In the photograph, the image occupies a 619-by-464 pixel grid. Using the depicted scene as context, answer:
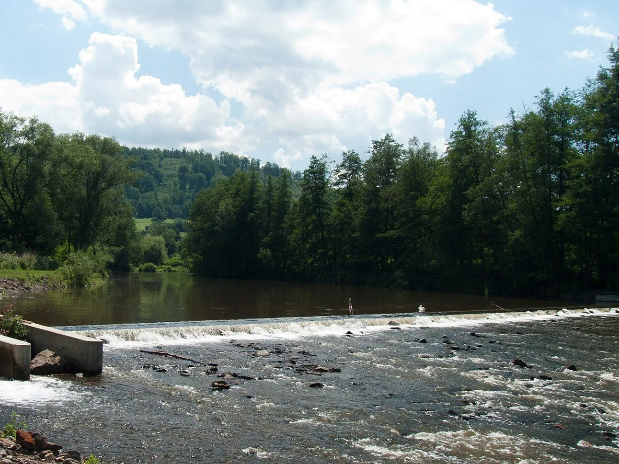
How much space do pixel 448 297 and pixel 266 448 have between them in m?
46.4

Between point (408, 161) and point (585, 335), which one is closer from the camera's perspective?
point (585, 335)

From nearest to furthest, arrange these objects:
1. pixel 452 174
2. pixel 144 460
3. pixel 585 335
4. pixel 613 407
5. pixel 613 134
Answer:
pixel 144 460 → pixel 613 407 → pixel 585 335 → pixel 613 134 → pixel 452 174

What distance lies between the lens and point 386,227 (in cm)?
7682

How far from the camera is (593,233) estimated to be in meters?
53.1

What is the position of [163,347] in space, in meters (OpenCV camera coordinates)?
(-5.17, 4.07, 20.14)

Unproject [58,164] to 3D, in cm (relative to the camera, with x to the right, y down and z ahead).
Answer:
(-2883, -773, 6473)

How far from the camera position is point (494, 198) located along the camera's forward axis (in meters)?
60.3

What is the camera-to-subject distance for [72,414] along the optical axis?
1161cm

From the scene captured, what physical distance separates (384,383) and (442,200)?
50836mm

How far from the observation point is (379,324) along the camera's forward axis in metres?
29.8

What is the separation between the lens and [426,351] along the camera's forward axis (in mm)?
22818

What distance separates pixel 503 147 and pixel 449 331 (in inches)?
1513

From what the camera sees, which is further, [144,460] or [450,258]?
[450,258]

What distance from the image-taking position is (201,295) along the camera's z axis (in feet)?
167

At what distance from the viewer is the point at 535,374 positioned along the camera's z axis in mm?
19275

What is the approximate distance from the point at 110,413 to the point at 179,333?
1059 centimetres

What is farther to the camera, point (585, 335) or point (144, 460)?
point (585, 335)

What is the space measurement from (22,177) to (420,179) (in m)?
46.7

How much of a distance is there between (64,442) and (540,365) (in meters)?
16.5

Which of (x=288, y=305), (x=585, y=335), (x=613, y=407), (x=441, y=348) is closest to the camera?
(x=613, y=407)

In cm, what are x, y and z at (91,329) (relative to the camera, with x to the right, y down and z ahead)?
(-809, 363, 2094)

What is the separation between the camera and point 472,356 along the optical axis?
73.0ft
